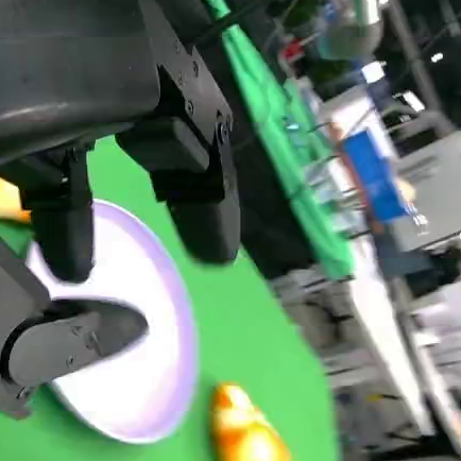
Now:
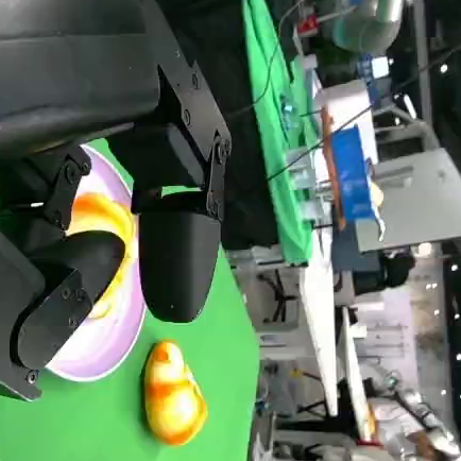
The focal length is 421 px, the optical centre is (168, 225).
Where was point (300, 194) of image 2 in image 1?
[325, 207]
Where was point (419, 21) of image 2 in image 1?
[398, 19]
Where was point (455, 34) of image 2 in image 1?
[435, 23]
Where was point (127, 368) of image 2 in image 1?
[190, 420]
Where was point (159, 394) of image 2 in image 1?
[231, 442]
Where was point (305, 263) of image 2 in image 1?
[350, 276]
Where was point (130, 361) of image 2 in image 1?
[193, 417]
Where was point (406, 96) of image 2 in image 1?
[409, 92]
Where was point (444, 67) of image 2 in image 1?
[438, 56]
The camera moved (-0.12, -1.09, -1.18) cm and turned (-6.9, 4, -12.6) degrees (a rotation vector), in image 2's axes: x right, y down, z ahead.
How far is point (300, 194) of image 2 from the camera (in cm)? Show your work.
Same point in image 1: (325, 207)
Lens distortion: small
With the camera's turn undone = (325, 207) rotated by (6.9, -4, 12.6) degrees = (299, 188)
Disparity in y = 188 - 194 = -6 px, too small to triangulate
Depth by eye ≈ 103.7 cm
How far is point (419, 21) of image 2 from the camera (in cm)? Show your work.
Same point in image 1: (398, 19)
Lens distortion: too large to triangulate
Depth by eye ≈ 380.3 cm
